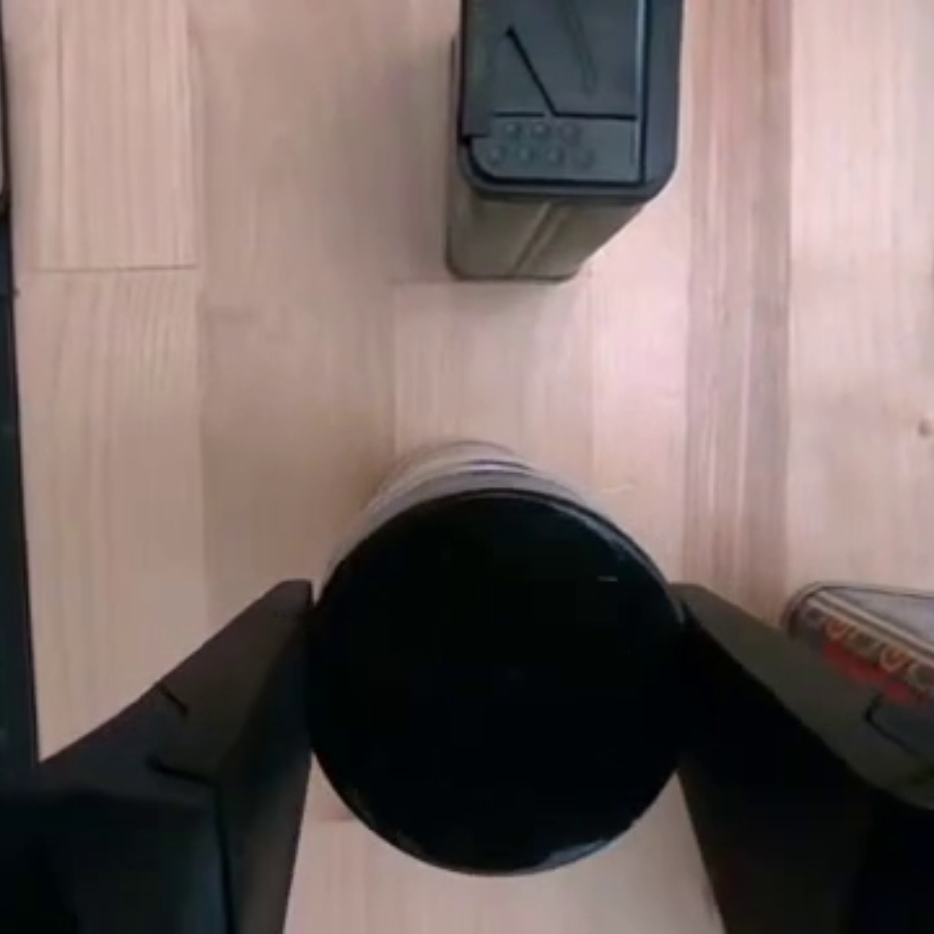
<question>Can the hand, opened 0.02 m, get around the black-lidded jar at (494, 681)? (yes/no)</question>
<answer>no</answer>
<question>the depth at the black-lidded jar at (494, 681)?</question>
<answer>9.0 cm</answer>
